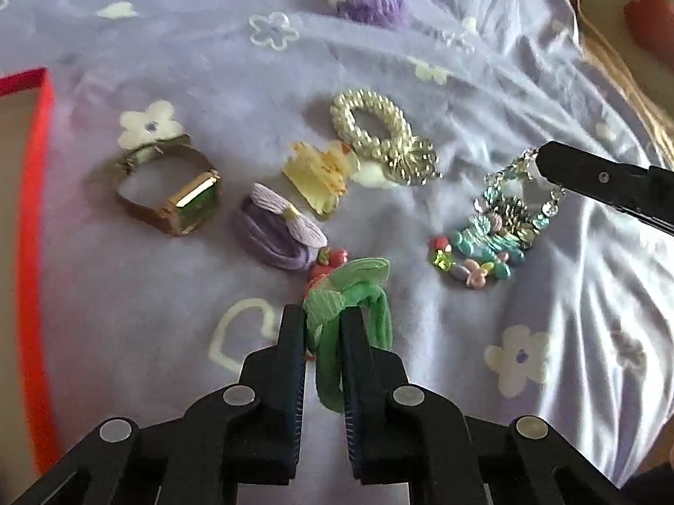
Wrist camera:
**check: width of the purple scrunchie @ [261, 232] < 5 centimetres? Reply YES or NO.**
YES

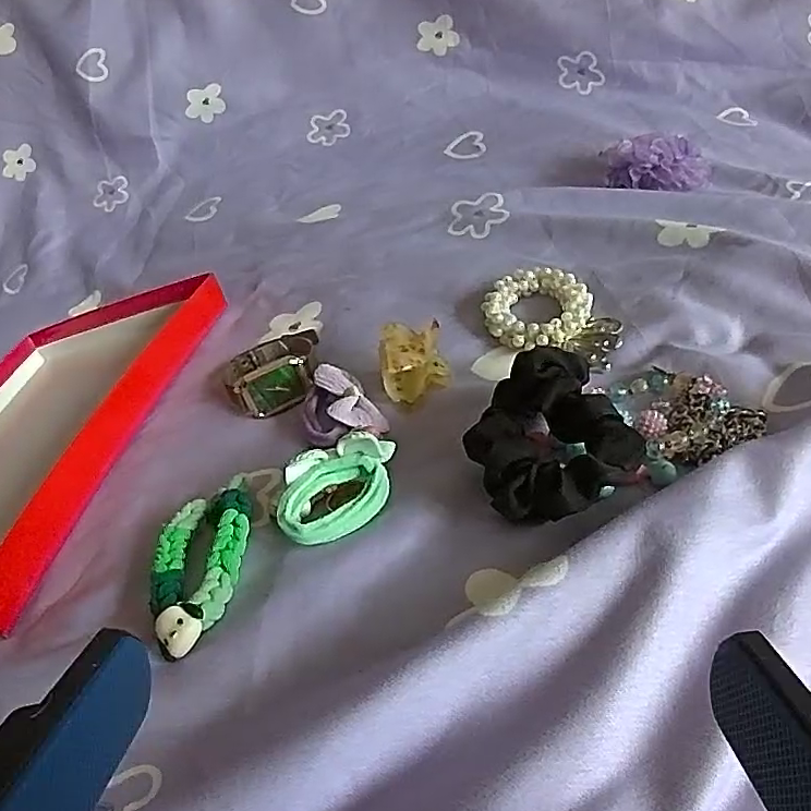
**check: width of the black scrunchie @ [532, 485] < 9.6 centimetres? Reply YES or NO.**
YES

